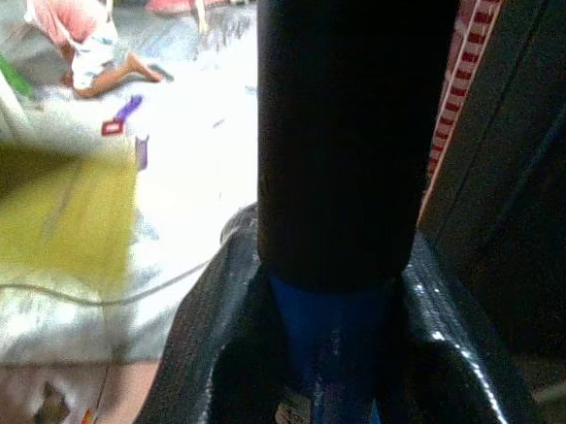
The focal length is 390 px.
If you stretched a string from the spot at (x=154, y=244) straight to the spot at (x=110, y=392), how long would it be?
Approximately 34.9 cm
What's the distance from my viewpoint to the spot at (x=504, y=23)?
Approximately 35.8 cm
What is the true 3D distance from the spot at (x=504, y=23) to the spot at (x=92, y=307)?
Approximately 90.8 cm
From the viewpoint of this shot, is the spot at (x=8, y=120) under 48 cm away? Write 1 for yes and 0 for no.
0
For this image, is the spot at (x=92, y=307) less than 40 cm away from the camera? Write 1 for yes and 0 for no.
0
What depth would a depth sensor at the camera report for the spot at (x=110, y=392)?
Approximately 77.9 cm
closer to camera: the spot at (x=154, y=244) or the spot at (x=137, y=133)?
The spot at (x=154, y=244)
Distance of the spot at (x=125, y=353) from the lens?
Approximately 82.2 cm
